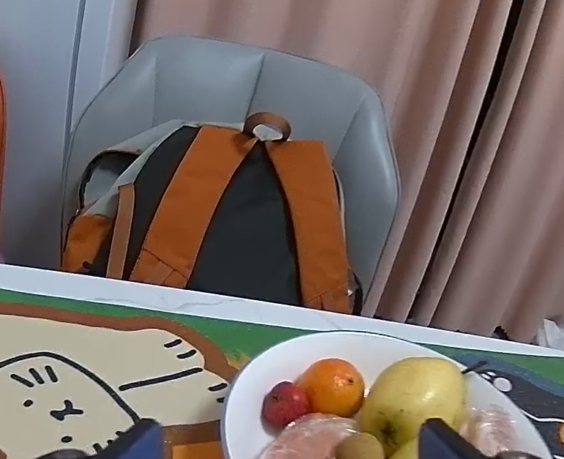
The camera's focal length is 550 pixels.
Query: What is the depth value of pixel column 443, row 89 (inches)?
Result: 56.1 inches
Query: For this image, determine the depth of pixel column 17, row 109. Give it in inches.
Result: 35.3 inches
Query: Length of the straight line joining pixel column 306, row 78 and pixel column 139, row 306 (inches)?
Result: 19.8 inches
Query: Hey, which is nearer the camera, pixel column 306, row 78 or pixel column 139, row 306?
Result: Pixel column 139, row 306
